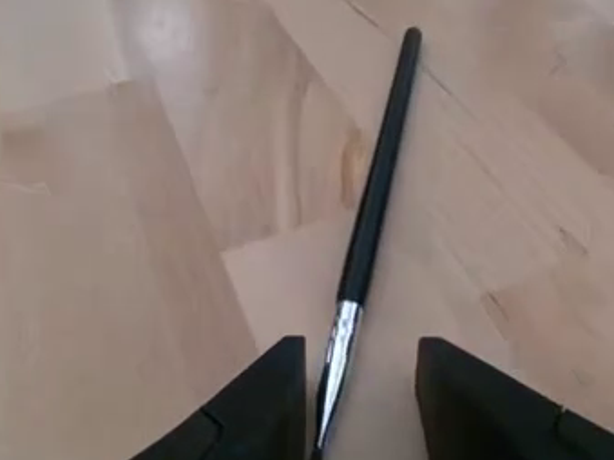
(1) Camera-to-spot at x=468, y=386 range? Round it.
Solution: About 8 centimetres.
(2) Determine whether the spot at x=518, y=93 or the spot at x=513, y=254 is closer to the camera.
Solution: The spot at x=513, y=254 is nearer the lens.
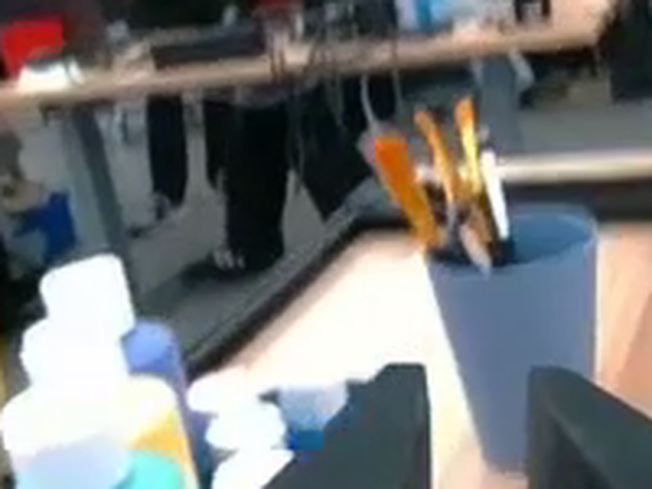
(3) Camera-to-spot at x=233, y=246 range? Round it.
Solution: About 339 centimetres.
(4) Determine whether the spot at x=295, y=281 or the spot at x=340, y=60 is closer to the camera.
Solution: The spot at x=295, y=281 is nearer the lens.
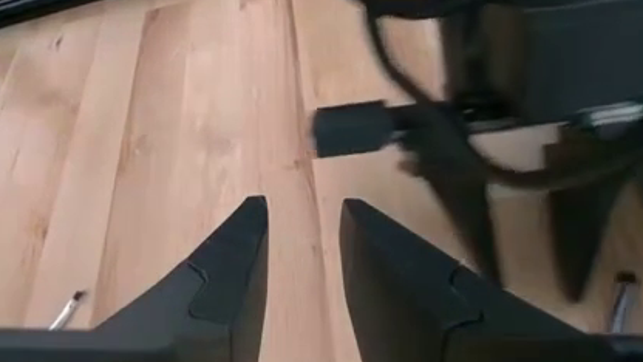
(5) Camera-to-spot at x=47, y=14 range? Round it.
Solution: About 49 centimetres.
(6) Determine whether the spot at x=294, y=203 or the spot at x=374, y=321 is closer to the camera.
Solution: The spot at x=374, y=321 is nearer the lens.
